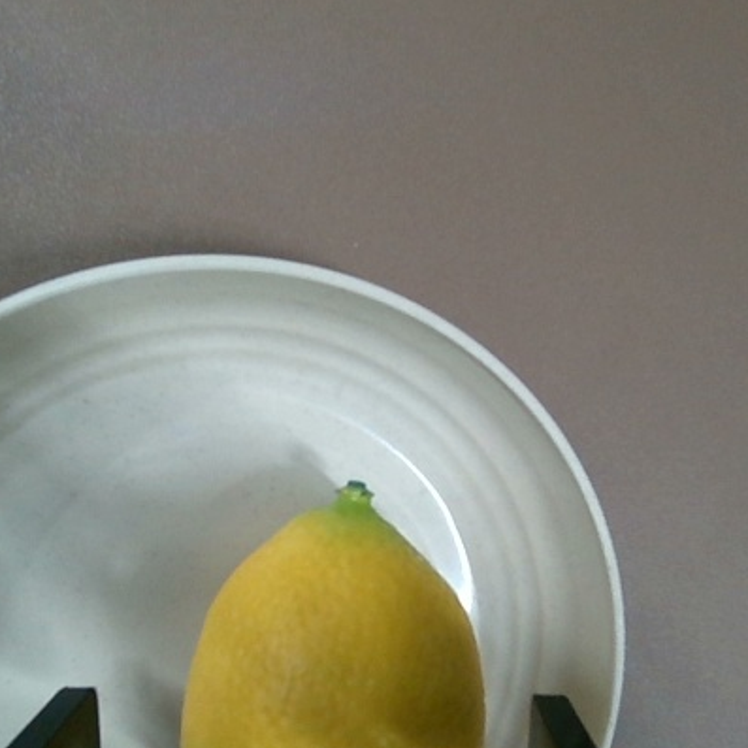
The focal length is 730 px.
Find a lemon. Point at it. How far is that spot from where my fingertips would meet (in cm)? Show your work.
Where the fingertips would meet: pixel (316, 728), depth ≈ 16.4 cm
Lemon: pixel (334, 709), depth ≈ 13.0 cm
Ahead = object depth - fingertip depth = 13.0 - 16.4 = -3.4 cm
Right of the fingertips ≈ 0.5 cm
Down from the fingertips ≈ -1.7 cm
Total distance = sqrt(ahead^2 + right^2 + down^2) = sqrt((-3.4)^2 + 0.5^2 + (-1.7)^2) = 3.8 cm
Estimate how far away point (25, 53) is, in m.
0.162
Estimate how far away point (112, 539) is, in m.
0.171
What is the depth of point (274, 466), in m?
0.177
